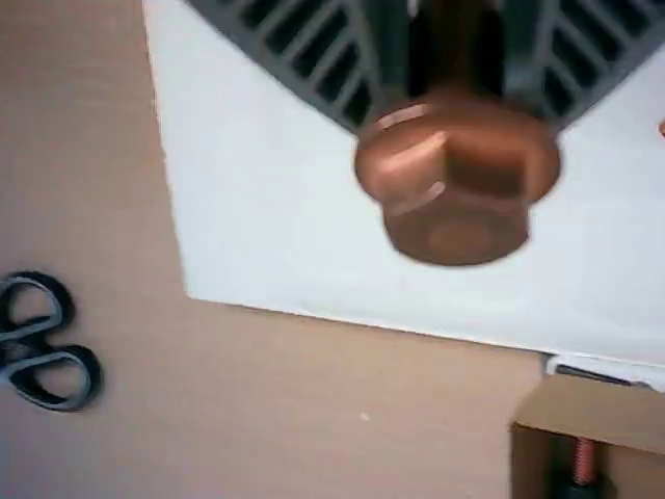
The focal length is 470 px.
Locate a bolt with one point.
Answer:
(456,176)

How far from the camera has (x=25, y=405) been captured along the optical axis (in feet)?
0.956
